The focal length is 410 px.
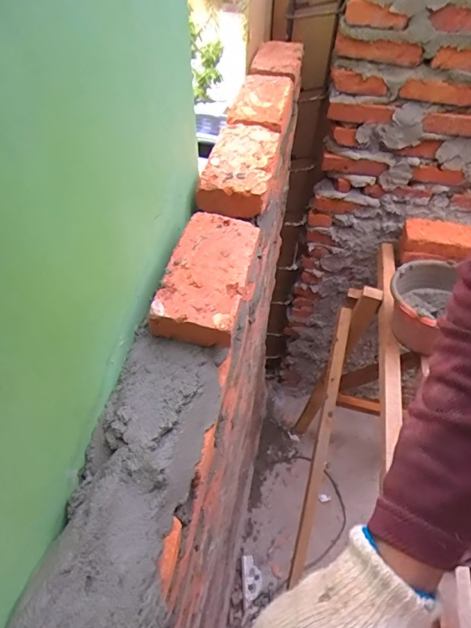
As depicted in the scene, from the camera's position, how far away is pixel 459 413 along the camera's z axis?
0.812 ft

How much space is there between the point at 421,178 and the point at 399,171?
0.068 m

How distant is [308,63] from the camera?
1.034 m

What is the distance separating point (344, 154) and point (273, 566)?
1.671 m

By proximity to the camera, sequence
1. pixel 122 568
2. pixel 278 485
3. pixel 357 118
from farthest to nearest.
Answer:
pixel 278 485, pixel 357 118, pixel 122 568

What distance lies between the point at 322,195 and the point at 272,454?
53.58 inches

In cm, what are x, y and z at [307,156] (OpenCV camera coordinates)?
(22.0, -47.9, 125.8)

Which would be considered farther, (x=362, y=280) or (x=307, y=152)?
(x=362, y=280)

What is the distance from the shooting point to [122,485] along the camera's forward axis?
1.293 ft

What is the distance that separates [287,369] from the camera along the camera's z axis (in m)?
2.163

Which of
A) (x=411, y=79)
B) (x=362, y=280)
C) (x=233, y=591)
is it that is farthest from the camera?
(x=233, y=591)

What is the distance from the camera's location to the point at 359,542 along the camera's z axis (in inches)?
9.36

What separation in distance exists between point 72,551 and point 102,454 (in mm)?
96

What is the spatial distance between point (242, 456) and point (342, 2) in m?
1.763

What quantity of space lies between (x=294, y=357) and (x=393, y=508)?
1.857 meters

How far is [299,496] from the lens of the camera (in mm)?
2005

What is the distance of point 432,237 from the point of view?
4.001 ft

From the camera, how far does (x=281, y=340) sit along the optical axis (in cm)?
199.3

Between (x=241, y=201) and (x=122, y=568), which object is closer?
(x=122, y=568)

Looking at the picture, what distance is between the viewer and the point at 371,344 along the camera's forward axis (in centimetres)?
181.8

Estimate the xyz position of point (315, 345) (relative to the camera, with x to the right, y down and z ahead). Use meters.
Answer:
(0.374, 0.149, 1.937)

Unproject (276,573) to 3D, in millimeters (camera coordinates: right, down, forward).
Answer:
(175, 1112, 1776)
